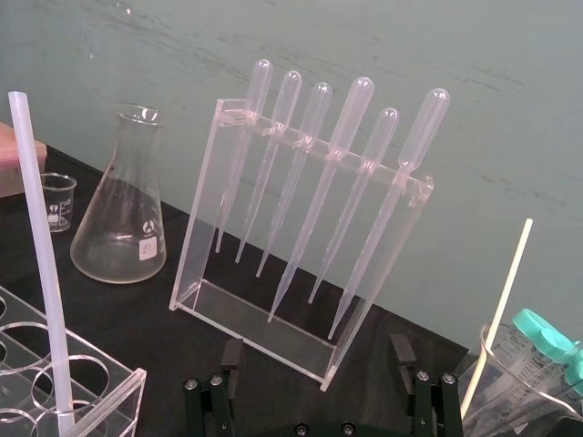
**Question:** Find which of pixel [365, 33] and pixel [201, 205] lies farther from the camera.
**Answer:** pixel [365, 33]

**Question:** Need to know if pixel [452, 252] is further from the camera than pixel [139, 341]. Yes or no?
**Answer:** yes

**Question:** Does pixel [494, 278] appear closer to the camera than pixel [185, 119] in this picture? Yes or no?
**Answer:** yes

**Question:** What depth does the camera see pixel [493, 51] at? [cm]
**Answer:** 52.8 cm

